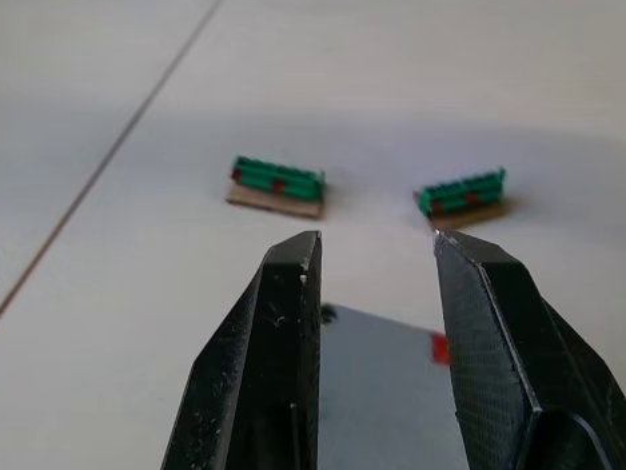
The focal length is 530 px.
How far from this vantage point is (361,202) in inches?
11.00

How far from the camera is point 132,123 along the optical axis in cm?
31.6

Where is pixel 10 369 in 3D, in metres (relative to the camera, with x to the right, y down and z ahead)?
(-0.121, 0.053, 0.214)

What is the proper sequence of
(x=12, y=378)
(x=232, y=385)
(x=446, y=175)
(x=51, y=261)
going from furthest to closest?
(x=446, y=175), (x=51, y=261), (x=12, y=378), (x=232, y=385)

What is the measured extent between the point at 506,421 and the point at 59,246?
239 millimetres

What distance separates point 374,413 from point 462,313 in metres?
0.079

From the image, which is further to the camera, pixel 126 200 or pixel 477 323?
pixel 126 200

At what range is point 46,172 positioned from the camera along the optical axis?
28.6 cm

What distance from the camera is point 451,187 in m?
0.268

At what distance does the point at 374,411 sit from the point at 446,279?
74 millimetres

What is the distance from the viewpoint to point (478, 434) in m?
0.075

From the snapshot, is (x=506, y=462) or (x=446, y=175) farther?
(x=446, y=175)

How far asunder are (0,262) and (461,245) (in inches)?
9.23

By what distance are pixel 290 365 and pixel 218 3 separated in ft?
1.382

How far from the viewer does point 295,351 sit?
64 millimetres

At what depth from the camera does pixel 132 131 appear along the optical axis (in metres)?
0.311

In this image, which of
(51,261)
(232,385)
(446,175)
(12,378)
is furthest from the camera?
(446,175)

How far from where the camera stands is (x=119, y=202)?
0.274 m

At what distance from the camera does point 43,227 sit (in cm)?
26.1

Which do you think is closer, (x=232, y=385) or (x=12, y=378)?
(x=232, y=385)

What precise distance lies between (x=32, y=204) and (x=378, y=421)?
214 millimetres

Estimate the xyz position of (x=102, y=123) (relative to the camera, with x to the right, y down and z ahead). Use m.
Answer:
(-0.127, -0.067, 0.315)

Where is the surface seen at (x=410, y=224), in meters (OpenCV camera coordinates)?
(0.050, -0.005, 0.270)
